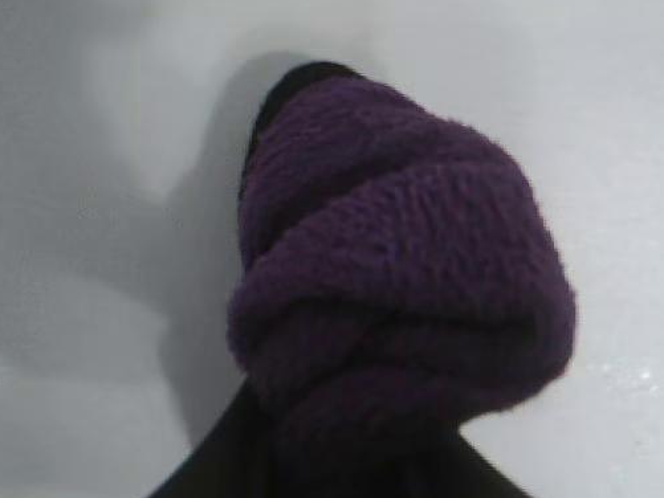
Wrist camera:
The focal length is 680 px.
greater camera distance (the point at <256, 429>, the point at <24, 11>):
point at <24, 11>
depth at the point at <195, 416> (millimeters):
166
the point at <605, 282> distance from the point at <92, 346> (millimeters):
120
